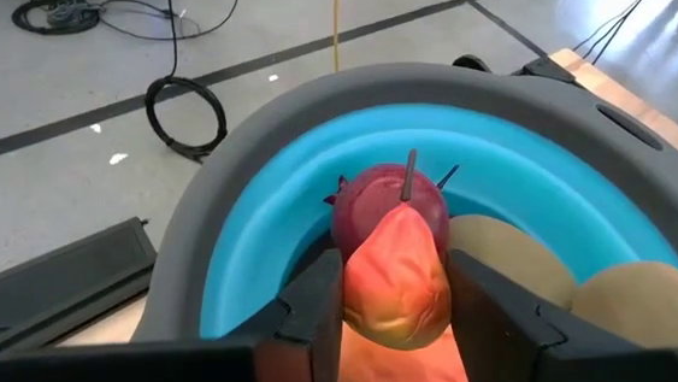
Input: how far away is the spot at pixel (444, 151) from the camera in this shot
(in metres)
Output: 0.184 metres
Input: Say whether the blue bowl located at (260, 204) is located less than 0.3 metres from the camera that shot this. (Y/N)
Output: Y
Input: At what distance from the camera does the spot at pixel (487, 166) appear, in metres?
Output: 0.186 metres
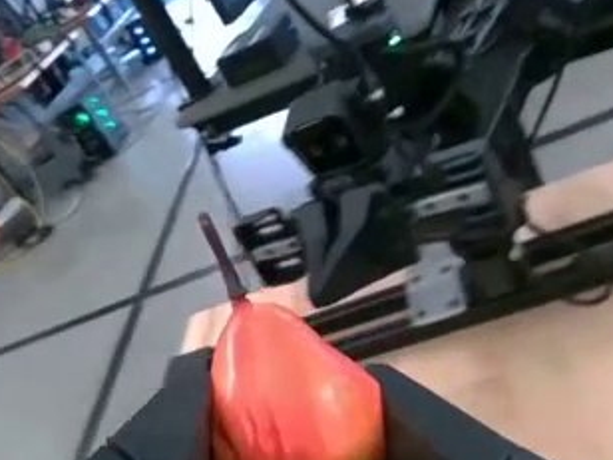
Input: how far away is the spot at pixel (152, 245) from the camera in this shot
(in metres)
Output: 3.377 metres
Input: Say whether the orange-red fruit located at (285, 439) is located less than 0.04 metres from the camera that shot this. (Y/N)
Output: N
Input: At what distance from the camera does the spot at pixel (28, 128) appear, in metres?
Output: 5.105 metres
